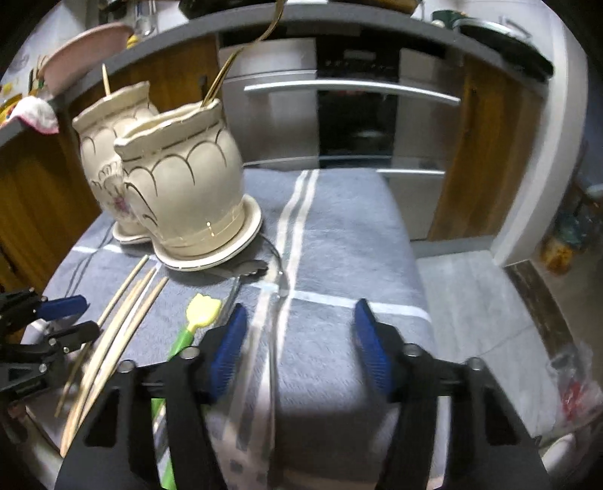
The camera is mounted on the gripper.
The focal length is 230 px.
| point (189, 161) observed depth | 0.11 m |
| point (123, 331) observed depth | 0.14 m |
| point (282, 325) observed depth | 0.14 m |
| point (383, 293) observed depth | 0.15 m |
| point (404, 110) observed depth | 0.44 m |
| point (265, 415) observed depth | 0.10 m |
